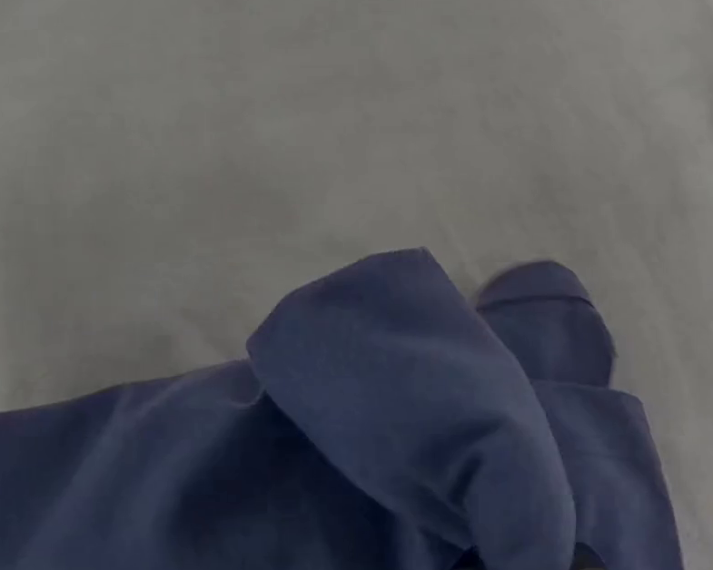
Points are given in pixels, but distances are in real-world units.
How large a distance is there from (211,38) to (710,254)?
0.823ft

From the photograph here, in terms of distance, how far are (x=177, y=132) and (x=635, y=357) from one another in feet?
0.666

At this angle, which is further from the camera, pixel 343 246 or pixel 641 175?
pixel 641 175

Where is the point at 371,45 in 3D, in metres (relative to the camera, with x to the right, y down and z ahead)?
(0.001, -0.106, 0.217)

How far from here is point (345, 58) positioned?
21.3 cm

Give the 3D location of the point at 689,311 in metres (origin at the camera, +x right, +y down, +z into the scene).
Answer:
(0.144, 0.010, 0.191)

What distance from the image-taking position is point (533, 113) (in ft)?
0.703

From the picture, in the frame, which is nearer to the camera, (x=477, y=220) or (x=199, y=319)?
(x=199, y=319)

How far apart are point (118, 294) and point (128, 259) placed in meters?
0.013

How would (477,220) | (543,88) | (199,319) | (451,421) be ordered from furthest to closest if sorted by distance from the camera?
1. (543,88)
2. (477,220)
3. (199,319)
4. (451,421)

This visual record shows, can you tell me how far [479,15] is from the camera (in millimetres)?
231

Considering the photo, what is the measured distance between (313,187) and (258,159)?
2.5 centimetres

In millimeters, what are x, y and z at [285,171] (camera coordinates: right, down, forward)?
(-28, -42, 194)

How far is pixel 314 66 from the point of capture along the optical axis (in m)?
0.211

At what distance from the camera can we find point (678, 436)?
17.1 centimetres

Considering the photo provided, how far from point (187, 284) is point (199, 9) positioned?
0.131m

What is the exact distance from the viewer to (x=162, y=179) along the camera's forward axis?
0.188 meters

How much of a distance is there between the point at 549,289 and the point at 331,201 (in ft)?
0.286

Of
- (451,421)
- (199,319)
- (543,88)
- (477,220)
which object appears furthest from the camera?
(543,88)

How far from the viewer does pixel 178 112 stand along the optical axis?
0.198m

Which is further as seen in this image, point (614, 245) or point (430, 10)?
point (430, 10)

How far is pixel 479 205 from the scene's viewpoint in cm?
19.6

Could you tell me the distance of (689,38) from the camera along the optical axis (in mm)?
251
